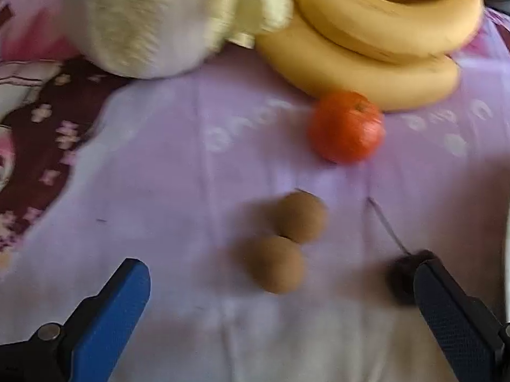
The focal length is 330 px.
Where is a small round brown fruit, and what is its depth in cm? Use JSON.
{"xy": [301, 214], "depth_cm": 14.6}
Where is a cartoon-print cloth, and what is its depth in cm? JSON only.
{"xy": [10, 170], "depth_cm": 15.2}
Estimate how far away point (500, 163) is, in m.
0.198
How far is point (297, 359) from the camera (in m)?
0.131
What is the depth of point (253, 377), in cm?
12.4
